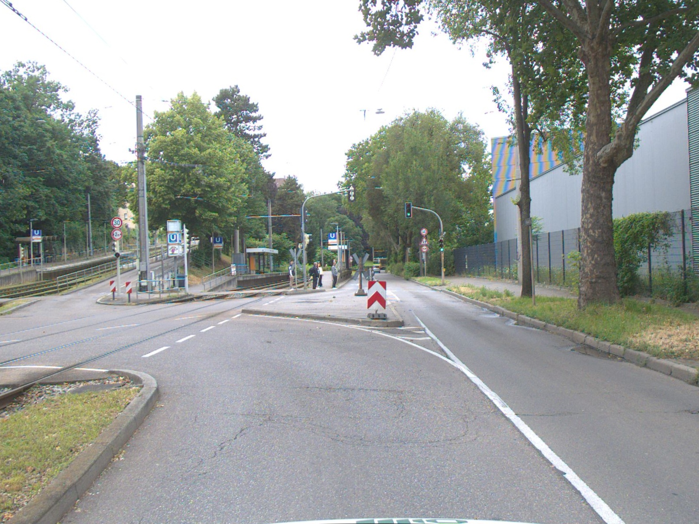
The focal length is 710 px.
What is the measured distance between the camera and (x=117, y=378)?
10044 millimetres

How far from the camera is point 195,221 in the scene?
5762 cm

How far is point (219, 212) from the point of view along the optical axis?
56908 mm

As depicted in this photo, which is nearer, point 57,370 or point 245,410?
point 245,410

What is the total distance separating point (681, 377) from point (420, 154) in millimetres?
55292

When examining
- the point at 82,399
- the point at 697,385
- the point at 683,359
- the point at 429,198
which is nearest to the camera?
the point at 82,399

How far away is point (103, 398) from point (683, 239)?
686 inches

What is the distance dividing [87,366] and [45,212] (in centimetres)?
6622

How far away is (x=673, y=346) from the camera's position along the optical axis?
11407mm

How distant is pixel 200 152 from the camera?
54.8 m

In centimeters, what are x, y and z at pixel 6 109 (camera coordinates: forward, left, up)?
(6878, 3283, 1396)

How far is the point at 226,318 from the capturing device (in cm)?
2091

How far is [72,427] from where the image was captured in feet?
20.8

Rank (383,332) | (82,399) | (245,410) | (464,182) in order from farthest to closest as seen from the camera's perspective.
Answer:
1. (464,182)
2. (383,332)
3. (82,399)
4. (245,410)

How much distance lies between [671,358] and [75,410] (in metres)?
8.61

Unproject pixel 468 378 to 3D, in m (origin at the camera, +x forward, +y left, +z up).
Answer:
(9.96, -1.69, -1.57)

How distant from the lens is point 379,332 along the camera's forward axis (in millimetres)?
16349

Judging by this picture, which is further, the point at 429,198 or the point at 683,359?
the point at 429,198

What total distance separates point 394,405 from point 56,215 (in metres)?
74.9

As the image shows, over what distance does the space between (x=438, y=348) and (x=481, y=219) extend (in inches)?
2634

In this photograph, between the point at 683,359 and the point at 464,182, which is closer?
the point at 683,359

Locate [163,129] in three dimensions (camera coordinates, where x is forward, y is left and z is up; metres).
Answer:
(56.04, 14.66, 9.92)

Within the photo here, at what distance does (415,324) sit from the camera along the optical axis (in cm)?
1875
